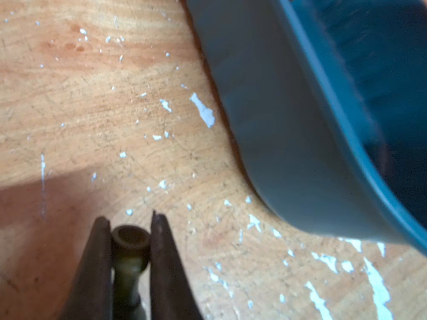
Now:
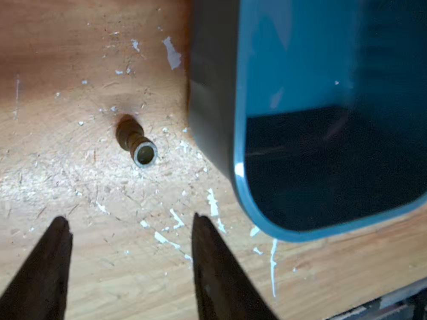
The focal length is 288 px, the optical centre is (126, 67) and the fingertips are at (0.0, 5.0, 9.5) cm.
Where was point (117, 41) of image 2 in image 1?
[146, 102]
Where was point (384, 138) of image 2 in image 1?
out of view
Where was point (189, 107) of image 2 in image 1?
[245, 166]
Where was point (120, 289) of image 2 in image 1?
out of view
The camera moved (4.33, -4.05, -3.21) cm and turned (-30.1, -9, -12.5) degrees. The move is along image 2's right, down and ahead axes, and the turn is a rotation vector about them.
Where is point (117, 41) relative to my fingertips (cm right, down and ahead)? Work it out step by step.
Match in image 1: (146, 102)
Lens distortion: small
Corrected for the turn = (146, 102) rotated by (30.1, 9, 12.5) degrees = (205, -47)
Shift in x = 205 − 117 = 88 px
Pixels from centre = 205 − 126 = 79 px
Depth = (focal length × move right − pixels from centre × move ahead) / shift = (288 × 4.33 − 79 × (-3.21)) / 88 = (1247.04 − (-253.59)) / 88 = 1500.63 / 88 = 17.1 cm
Right of the camera = (x − centre x) × depth / focal length = (117 − 126) × 17.1 / 288 = -0.5 cm
Down from the camera = (y − centre y) × depth / focal length = (41 − 67) × 17.1 / 288 = -1.5 cm
Offset = (right, down, depth) − fingertips = (-0.5, -1.5, 17.1) − (0.0, 5.0, 9.5) = (-0.5, -6.5, 7.6) cm
Would the fingertips close on that exact spot? no
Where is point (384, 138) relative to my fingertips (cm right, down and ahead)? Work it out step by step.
Match in image 1: out of view, so can't triangulate
Depth ≈ 19.9 cm
Right of the camera ≈ 17.9 cm
Down from the camera ≈ 4.6 cm
Offset = (right, down, depth) − fingertips = (17.9, 4.6, 19.9) − (0.0, 5.0, 9.5) = (17.9, -0.4, 10.4) cm
Would the fingertips close on that exact spot? no
